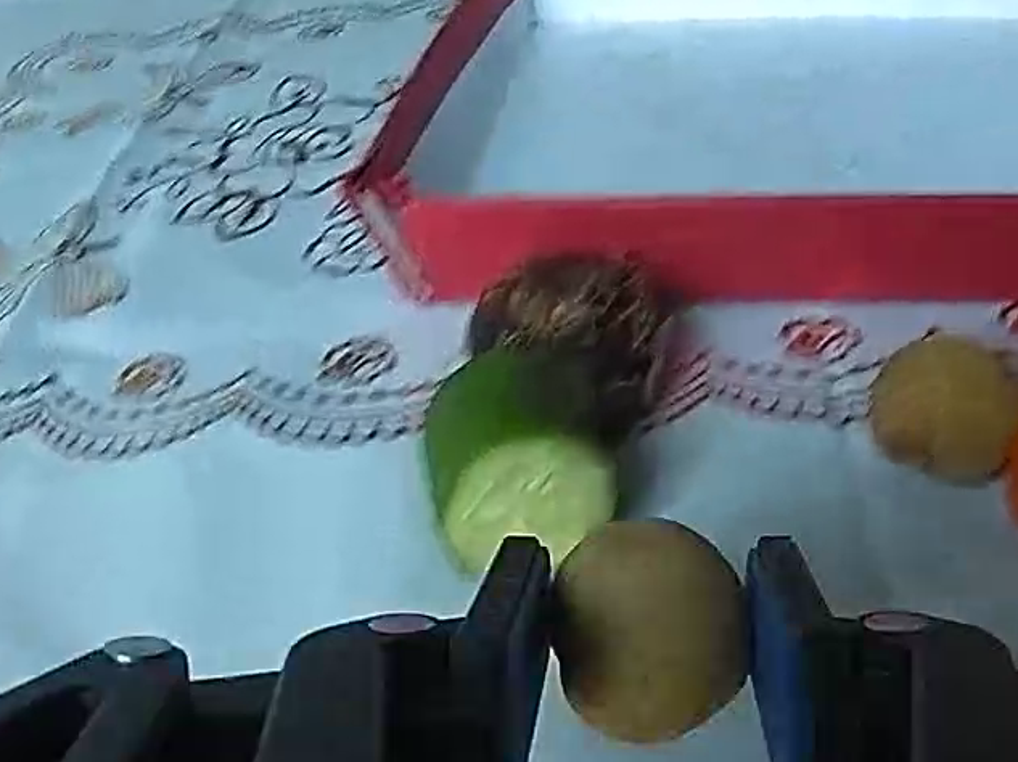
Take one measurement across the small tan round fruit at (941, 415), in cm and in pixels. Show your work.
True span ≈ 2.7 cm
Edges: (920, 470), (972, 341)
Apparent span = √((972 - 920)² + (470 - 341)²) = 139 px
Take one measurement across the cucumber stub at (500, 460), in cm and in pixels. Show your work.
True span ≈ 3.1 cm
Edges: (428, 476), (598, 440)
Apparent span = √((598 - 428)² + (476 - 440)²) = 174 px
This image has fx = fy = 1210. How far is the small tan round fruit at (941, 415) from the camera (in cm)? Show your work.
Depth = focal length × true span / apparent span = 1210 × 2.7 / 139 = 23.5 cm
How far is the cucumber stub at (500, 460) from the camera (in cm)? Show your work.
Depth = focal length × true span / apparent span = 1210 × 3.1 / 174 = 21.6 cm
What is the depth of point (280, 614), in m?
0.209
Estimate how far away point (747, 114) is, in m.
0.372
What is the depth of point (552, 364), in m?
0.235
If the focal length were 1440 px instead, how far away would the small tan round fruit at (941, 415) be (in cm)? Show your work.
Depth = focal length × true span / apparent span = 1440 × 2.7 / 139 = 28.0 cm
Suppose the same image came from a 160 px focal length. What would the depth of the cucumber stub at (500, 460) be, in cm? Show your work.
Depth = focal length × true span / apparent span = 160 × 3.1 / 174 = 2.9 cm
